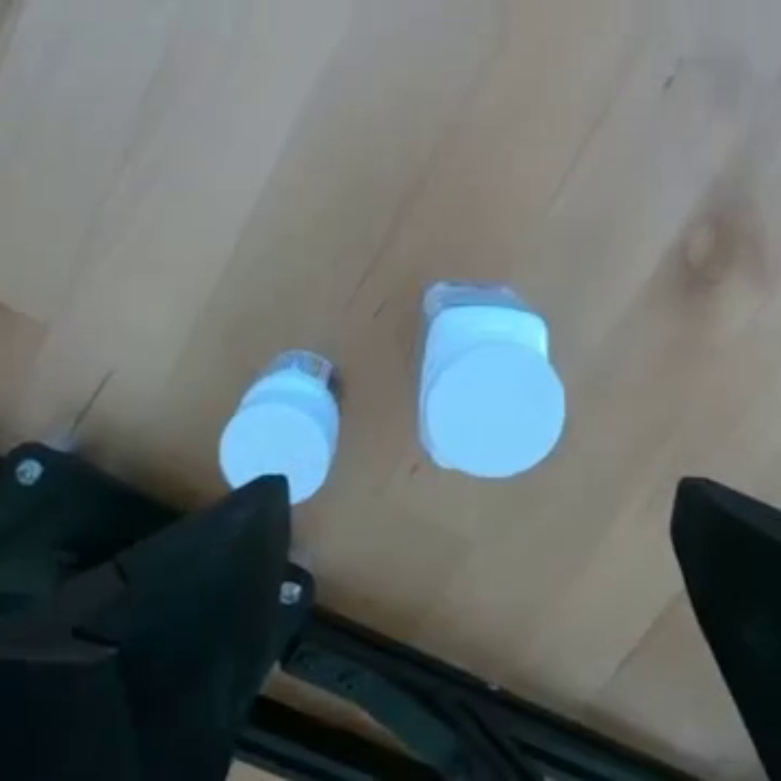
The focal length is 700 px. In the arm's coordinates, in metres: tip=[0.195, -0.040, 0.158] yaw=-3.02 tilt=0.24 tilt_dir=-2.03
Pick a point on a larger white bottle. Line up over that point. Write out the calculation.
Larger white bottle: pixel (489, 402)
Spot straight below the gripper: (385, 382)
Error right in the picture ≈ 0.021 m
Error up in the picture ≈ 0.005 m, after correcting for the viewing angle (in raw pixels, the point is below the landing spot)
Picture right, in the arm's axes = (cos(yaw), sin(yaw)) = (cos(-3.02), sin(-3.02)) = (-0.993, -0.121)
Picture up, in the arm's axes = (-sin(yaw), cos(yaw)) = (0.121, -0.993)
Move = error right · picture right + error up · picture up = 0.021 · (-0.993, -0.121) + 0.005 · (0.121, -0.993) = (-0.020, -0.008) m
Goal = tip + move = (0.195, -0.040) + (-0.020, -0.008) = (0.175, -0.048) m
Length of the move = √((-0.020)² + (-0.008)²) = 0.022 m
Lined up before moving (within 0.02 m)? 0.022 ≥ 0.02, so no
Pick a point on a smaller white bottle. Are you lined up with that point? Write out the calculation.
Smaller white bottle: pixel (280, 434)
Spot straight below the gripper: (385, 382)
Error right in the picture ≈ -0.037 m
Error up in the picture ≈ -0.007 m
Picture right, in the arm's axes = (cos(yaw), sin(yaw)) = (cos(-3.02), sin(-3.02)) = (-0.993, -0.121)
Picture up, in the arm's axes = (-sin(yaw), cos(yaw)) = (0.121, -0.993)
Move = error right · picture right + error up · picture up = -0.037 · (-0.993, -0.121) + (-0.007) · (0.121, -0.993) = (0.036, 0.011) m
Goal = tip + move = (0.195, -0.040) + (0.036, 0.011) = (0.231, -0.029) m
Length of the move = √(0.036² + 0.011²) = 0.038 m
Lined up (within 0.02 m)? 0.038 ≥ 0.02, so no
